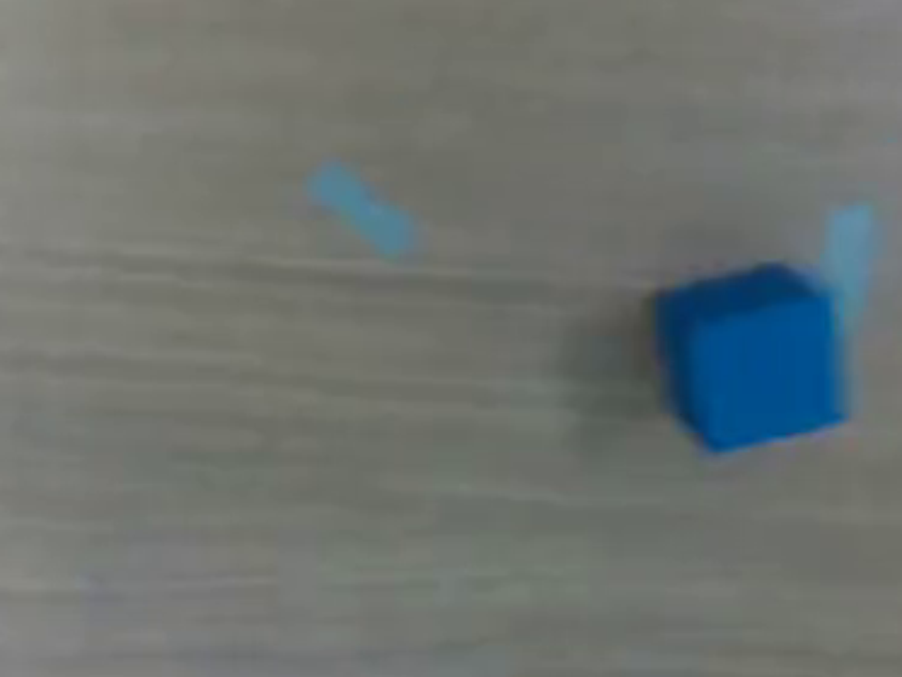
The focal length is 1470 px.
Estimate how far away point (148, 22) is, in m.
0.270
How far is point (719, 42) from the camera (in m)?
0.271
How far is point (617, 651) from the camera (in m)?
0.310
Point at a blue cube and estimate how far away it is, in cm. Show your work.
Location: (748, 339)
Endpoints: (669, 376), (838, 336)
Size in pixels = sqrt((838 - 669)**2 + (376 - 336)**2) = 174 px
Actual size ~ 3.1 cm
Distance from the camera = focal length * actual size / size in pixels = 1470 * 3.1 / 174 = 26.2 cm
